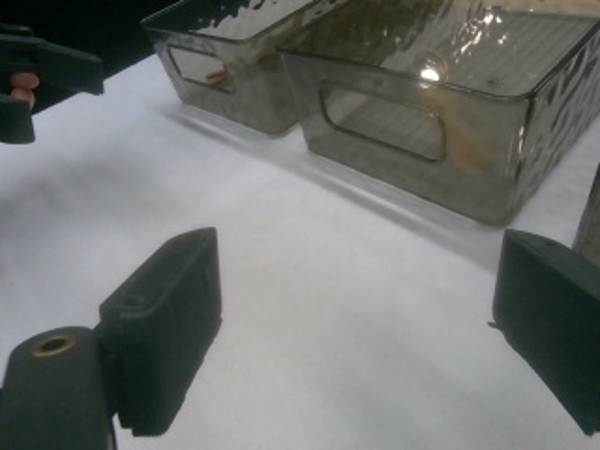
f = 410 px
distance from the spot at column 587, row 424 to the spot at column 589, row 113 (meters) = 0.225
the spot at column 587, row 424 observed depth (meters) = 0.067
camera range to the spot at column 224, row 405 (meters) = 0.179
which farther the spot at column 302, row 248 vs the spot at column 19, row 156 = spot at column 19, row 156
